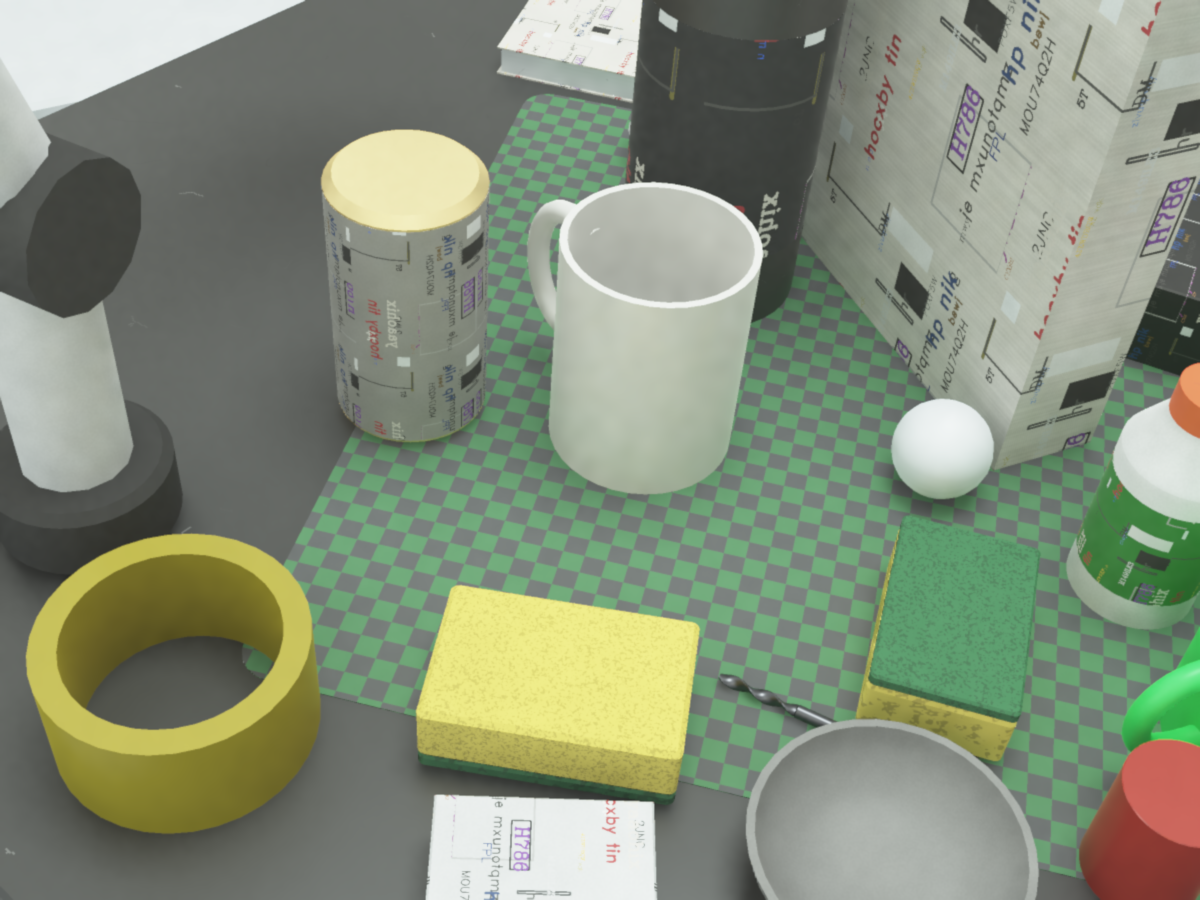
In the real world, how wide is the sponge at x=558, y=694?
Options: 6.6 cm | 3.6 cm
6.6 cm
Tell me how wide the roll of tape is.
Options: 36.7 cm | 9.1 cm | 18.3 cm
9.1 cm
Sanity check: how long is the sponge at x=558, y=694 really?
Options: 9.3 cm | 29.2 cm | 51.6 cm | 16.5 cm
9.3 cm
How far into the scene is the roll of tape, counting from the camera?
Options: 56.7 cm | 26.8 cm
56.7 cm
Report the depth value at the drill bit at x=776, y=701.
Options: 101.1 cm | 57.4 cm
57.4 cm
